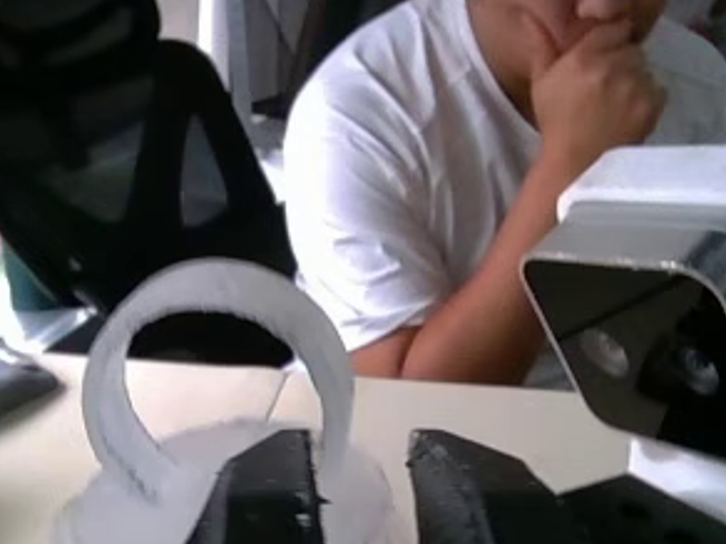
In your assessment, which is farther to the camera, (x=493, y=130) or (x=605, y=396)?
(x=493, y=130)

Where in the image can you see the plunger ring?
(217, 353)

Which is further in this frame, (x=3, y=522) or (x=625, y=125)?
(x=625, y=125)

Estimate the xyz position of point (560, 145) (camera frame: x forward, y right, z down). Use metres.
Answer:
(0.804, 0.153, -0.097)

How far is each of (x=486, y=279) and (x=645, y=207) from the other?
2.226ft

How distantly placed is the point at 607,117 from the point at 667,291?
26.27 inches

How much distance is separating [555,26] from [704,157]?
67.2cm

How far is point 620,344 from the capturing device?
0.508 feet

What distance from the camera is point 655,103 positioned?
788 millimetres

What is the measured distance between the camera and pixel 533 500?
81 millimetres

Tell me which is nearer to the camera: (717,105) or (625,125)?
(625,125)

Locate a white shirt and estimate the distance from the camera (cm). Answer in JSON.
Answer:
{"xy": [466, 167], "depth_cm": 88.7}

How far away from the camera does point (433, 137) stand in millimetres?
876

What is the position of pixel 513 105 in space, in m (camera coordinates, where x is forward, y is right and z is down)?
(0.887, 0.128, -0.141)

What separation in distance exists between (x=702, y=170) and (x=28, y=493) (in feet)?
1.554

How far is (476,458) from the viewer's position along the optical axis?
9.4 centimetres

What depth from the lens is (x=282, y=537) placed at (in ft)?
0.240

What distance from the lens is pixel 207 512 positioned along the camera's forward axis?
7.7 centimetres

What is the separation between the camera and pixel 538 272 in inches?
6.36
